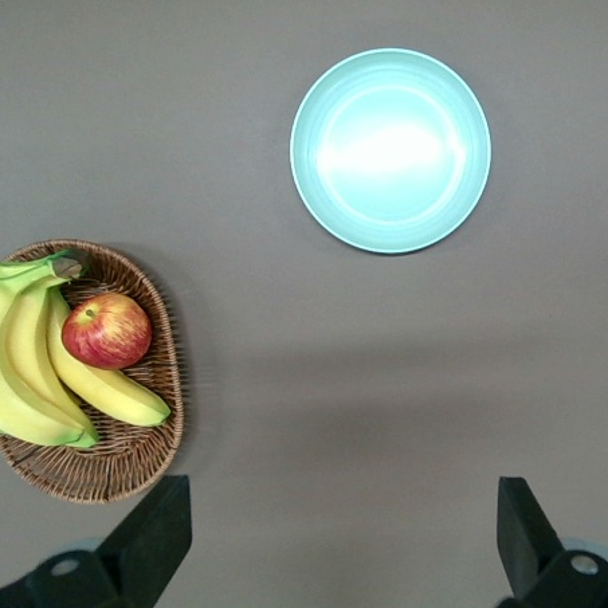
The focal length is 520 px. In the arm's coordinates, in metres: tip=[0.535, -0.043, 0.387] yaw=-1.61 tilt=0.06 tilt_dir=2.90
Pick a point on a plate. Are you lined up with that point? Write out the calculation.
Plate: pixel (391, 137)
Where the gripper would land: (373, 297)
Gap right in the image ≈ 0.021 m
Gap up in the image ≈ 0.164 m
Image right, in the arm's axes = (cos(yaw), sin(yaw)) = (cos(-1.61), sin(-1.61)) = (-0.039, -0.999)
Image up, in the arm's axes = (-sin(yaw), cos(yaw)) = (0.999, -0.039)
Move = gap right · image right + gap up · image up = 0.021 · (-0.039, -0.999) + 0.164 · (0.999, -0.039) = (0.163, -0.027) m
Goal = tip + move = (0.535, -0.043) + (0.163, -0.027) = (0.698, -0.070) m
Length of the move = √(0.163² + (-0.027)²) = 0.165 m
Lined up (within 0.02 m)? 0.165 ≥ 0.02, so no
